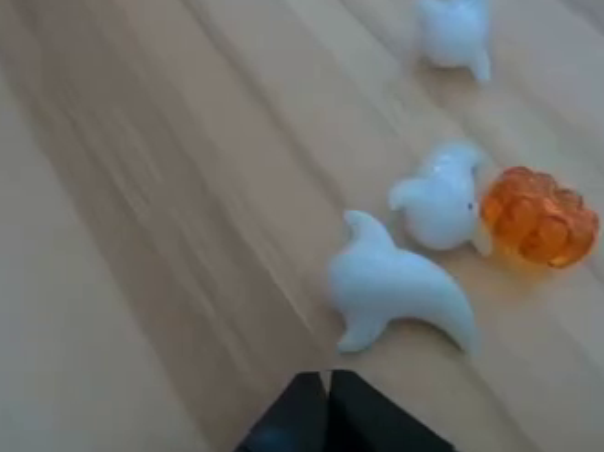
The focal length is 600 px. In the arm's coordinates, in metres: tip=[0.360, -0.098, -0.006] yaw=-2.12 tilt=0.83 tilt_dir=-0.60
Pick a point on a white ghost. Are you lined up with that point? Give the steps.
White ghost: pixel (399, 291)
Spot straight below the gripper: (319, 402)
Offset right in the picture ≈ 0.016 m
Offset up in the picture ≈ 0.020 m
Picture right, in the arm's axes = (cos(yaw), sin(yaw)) = (cos(-2.12), sin(-2.12)) = (-0.522, -0.853)
Picture up, in the arm's axes = (-sin(yaw), cos(yaw)) = (0.853, -0.522)
Move = offset right × picture right + offset up × picture up = 0.016 × (-0.522, -0.853) + 0.020 × (0.853, -0.522) = (0.009, -0.024) m
Goal = tip + move = (0.360, -0.098) + (0.009, -0.024) = (0.369, -0.122) m
Length of the move = √(0.009² + (-0.024)²) = 0.026 m
Lined up (within 0.02 m)? 0.026 ≥ 0.02, so no
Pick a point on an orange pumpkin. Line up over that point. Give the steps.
Orange pumpkin: pixel (539, 216)
Spot straight below the gripper: (319, 402)
Offset right in the picture ≈ 0.045 m
Offset up in the picture ≈ 0.036 m
Picture right, in the arm's axes = (cos(yaw), sin(yaw)) = (cos(-2.12), sin(-2.12)) = (-0.522, -0.853)
Picture up, in the arm's axes = (-sin(yaw), cos(yaw)) = (0.853, -0.522)
Move = offset right × picture right + offset up × picture up = 0.045 × (-0.522, -0.853) + 0.036 × (0.853, -0.522) = (0.007, -0.057) m
Goal = tip + move = (0.360, -0.098) + (0.007, -0.057) = (0.367, -0.155) m
Length of the move = √(0.007² + (-0.057)²) = 0.057 m
Already lined up (within 0.02 m)? 0.057 ≥ 0.02, so no
